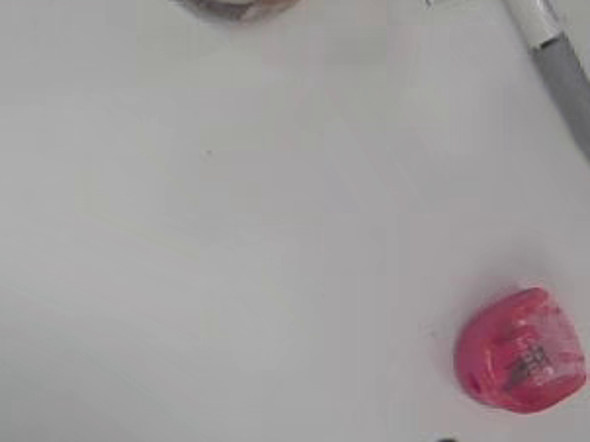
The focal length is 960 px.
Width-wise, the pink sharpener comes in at 0.042 m.
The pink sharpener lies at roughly 0.324 m from the camera.
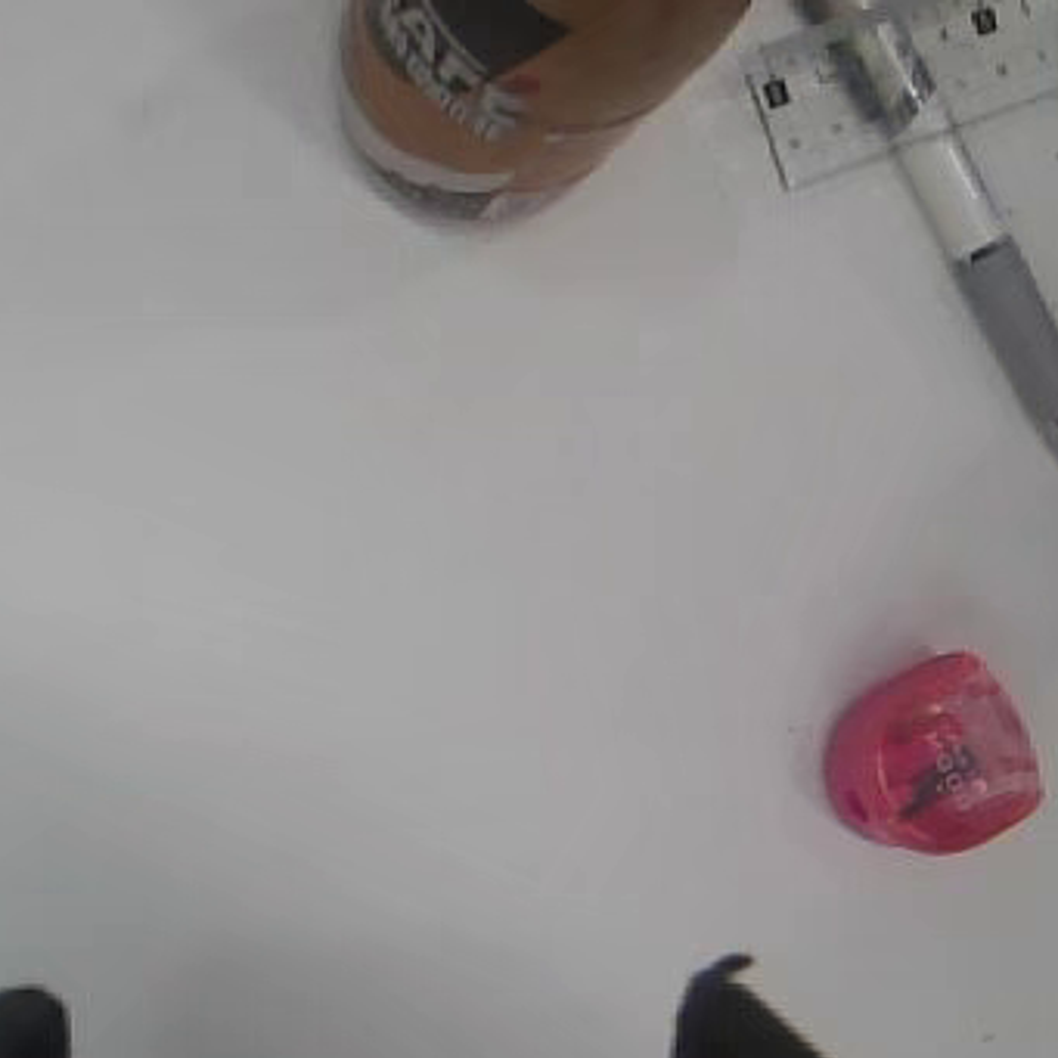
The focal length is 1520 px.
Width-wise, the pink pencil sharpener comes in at 0.041 m.
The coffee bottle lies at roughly 0.253 m from the camera.
